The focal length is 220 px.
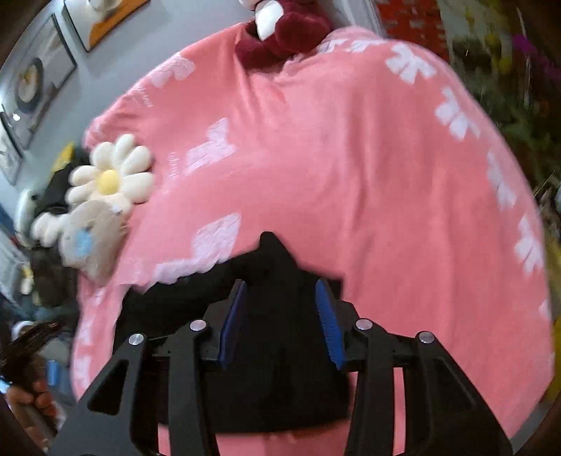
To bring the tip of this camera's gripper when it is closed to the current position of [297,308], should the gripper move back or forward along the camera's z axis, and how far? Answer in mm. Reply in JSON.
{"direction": "forward", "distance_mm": 106}

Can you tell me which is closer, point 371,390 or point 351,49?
point 371,390

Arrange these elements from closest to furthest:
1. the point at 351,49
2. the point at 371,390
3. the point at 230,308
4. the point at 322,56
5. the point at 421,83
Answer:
the point at 371,390, the point at 230,308, the point at 421,83, the point at 351,49, the point at 322,56

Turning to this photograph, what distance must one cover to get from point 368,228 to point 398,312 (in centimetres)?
13.3

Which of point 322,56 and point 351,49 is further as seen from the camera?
point 322,56

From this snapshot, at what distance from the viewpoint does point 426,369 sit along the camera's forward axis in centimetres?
4.8

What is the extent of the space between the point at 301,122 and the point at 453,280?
20.12 inches

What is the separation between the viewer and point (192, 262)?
35.2 cm

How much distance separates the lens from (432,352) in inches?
2.14

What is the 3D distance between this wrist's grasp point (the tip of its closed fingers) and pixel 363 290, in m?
0.151

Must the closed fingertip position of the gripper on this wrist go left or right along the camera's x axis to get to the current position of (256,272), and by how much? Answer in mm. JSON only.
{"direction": "left", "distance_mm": 32}

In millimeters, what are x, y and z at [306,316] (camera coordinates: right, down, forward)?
(30, 99, 226)

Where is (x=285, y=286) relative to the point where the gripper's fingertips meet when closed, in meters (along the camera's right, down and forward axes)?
(0.006, 0.036, 0.130)

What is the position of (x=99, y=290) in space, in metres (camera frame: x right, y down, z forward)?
(-0.652, 0.225, 0.552)

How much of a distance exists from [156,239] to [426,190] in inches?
22.75

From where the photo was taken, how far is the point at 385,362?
0.055 m

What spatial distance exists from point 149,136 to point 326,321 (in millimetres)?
1098

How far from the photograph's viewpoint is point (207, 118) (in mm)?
790

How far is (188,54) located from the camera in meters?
0.687

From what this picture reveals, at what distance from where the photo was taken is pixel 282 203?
383 mm

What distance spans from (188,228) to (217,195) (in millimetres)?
100

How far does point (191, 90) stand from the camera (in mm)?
761

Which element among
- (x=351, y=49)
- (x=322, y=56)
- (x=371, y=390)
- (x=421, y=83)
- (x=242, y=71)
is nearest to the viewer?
(x=371, y=390)

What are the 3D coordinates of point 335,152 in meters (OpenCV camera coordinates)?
(0.112, -0.154, 0.408)

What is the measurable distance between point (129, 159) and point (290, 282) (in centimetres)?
98.6

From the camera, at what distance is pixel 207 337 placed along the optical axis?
0.239ft

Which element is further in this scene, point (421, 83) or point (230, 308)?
point (421, 83)
